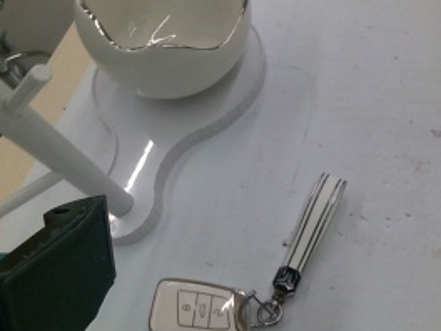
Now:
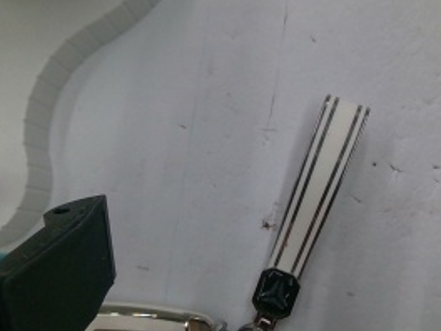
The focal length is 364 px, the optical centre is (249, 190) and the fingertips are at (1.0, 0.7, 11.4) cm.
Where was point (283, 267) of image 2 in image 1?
[292, 266]
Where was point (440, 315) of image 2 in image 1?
[387, 305]
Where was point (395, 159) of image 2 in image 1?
[363, 213]
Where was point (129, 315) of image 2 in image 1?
[199, 285]
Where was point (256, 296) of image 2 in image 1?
[275, 281]
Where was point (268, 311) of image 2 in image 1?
[281, 290]
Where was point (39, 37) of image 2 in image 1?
[169, 133]
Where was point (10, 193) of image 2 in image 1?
[140, 214]
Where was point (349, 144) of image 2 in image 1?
[334, 200]
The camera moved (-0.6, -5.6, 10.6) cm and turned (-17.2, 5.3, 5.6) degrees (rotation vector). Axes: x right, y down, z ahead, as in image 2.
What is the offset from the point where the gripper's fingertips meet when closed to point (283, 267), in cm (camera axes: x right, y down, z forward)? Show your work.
Match in image 1: (292, 266)
Lens distortion: small
Without the rotation = (292, 266) rotated by (17.2, -5.3, -5.6) degrees = (259, 153)
Disparity in y = 153 - 267 = -114 px
Pixels from centre = 153 - 190 = -37 px
Depth = (focal length * move down - pixels from centre * move ahead) / disparity = (364 * (-5.6) - (-37) * 10.6) / (-114) = (-2038.4 - (-392.2)) / (-114) = -1646.2 / (-114) = 14.4 cm
Right of the camera = (x - centre x) * depth / focal length = (283 - 249) * 14.4 / 364 = 1.3 cm
Down from the camera = (y - centre y) * depth / focal length = (267 - 190) * 14.4 / 364 = 3.0 cm
From the fingertips = (right, down, depth) - fingertips = (1.3, 3.0, 14.4) - (1.0, 0.7, 11.4) = (0.3, 2.3, 3.0) cm
Between the fingers? no
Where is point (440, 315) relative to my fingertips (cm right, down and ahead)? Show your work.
Match in image 1: (387, 305)
Lens distortion: small
Without the rotation = (387, 305) rotated by (17.2, -5.3, -5.6) degrees = (349, 179)
Disparity in y = 179 - 315 = -136 px
Pixels from centre = 179 - 190 = -11 px
Depth = (focal length * move down - pixels from centre * move ahead) / disparity = (364 * (-5.6) - (-11) * 10.6) / (-136) = (-2038.4 - (-116.6)) / (-136) = -1921.8 / (-136) = 14.1 cm
Right of the camera = (x - centre x) * depth / focal length = (440 - 249) * 14.1 / 364 = 7.4 cm
Down from the camera = (y - centre y) * depth / focal length = (315 - 190) * 14.1 / 364 = 4.8 cm
From the fingertips = (right, down, depth) - fingertips = (7.4, 4.8, 14.1) - (1.0, 0.7, 11.4) = (6.4, 4.1, 2.7) cm
Between the fingers? no
